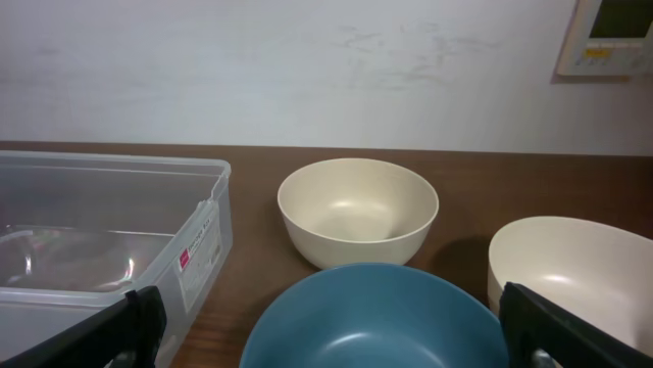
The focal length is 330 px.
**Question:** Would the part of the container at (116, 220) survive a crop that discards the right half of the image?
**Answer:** yes

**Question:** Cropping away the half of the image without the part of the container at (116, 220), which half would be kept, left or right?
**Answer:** left

